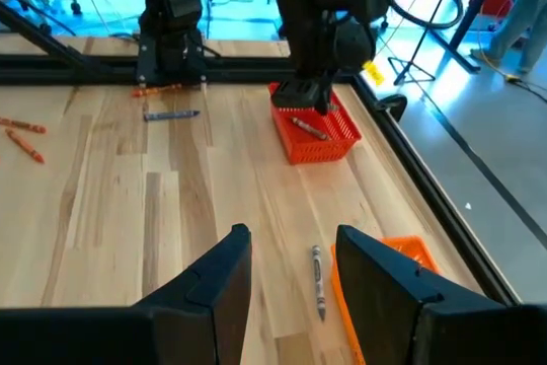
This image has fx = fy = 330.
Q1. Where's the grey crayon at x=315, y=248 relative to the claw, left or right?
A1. Right

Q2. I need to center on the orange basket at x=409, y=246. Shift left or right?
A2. Right

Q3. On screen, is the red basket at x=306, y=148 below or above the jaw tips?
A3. Above

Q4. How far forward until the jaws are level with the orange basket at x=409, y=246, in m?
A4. 0.236 metres

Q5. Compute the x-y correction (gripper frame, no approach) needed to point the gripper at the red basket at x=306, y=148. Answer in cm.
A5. 4.4 centimetres to the right / 7.0 centimetres down

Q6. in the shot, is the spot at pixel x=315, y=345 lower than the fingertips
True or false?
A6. True

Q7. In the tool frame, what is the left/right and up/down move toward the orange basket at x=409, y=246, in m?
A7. 0.153 metres to the right / 0.149 metres down

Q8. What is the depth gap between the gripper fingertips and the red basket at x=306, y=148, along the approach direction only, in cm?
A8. 38.0 centimetres

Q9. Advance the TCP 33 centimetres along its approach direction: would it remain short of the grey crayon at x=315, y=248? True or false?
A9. False

